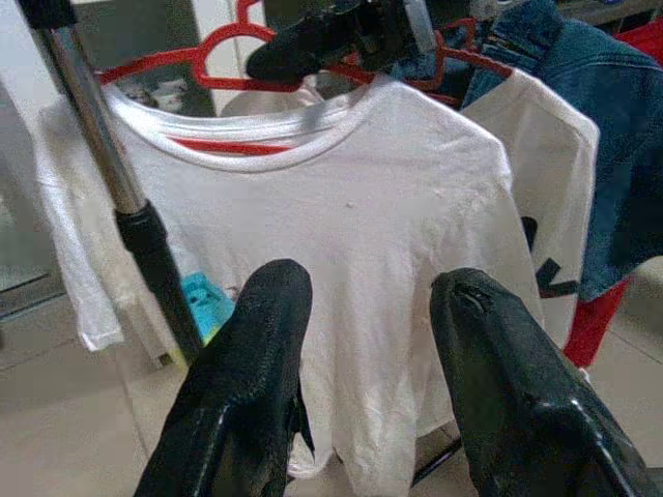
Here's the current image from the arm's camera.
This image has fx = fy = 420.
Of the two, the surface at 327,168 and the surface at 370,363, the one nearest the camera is the surface at 327,168.
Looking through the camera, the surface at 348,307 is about 40.9 centimeters away.
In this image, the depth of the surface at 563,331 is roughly 45.8 centimeters.
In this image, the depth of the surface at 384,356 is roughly 43.5 centimeters.
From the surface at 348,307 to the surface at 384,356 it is 7.1 centimeters.
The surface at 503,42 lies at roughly 39.9 centimeters from the camera.
